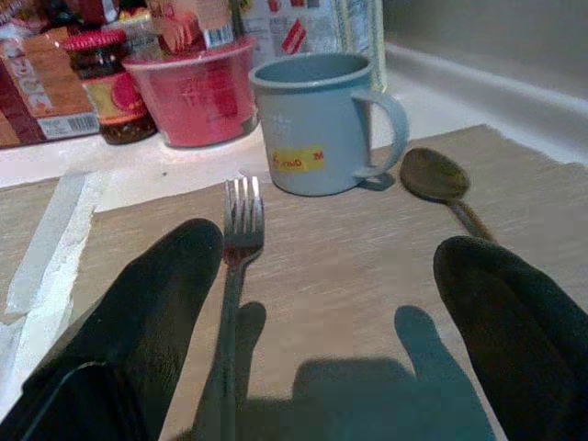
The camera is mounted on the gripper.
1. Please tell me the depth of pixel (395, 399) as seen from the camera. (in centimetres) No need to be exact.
14 centimetres from the camera.
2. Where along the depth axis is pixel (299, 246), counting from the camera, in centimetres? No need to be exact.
Maybe 22 centimetres.
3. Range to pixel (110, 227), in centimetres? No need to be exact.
It's 26 centimetres away.
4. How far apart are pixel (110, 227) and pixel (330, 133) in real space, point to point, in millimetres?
163 millimetres or so.
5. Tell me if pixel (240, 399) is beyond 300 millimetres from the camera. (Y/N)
N
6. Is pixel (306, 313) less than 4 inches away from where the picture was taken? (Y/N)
N
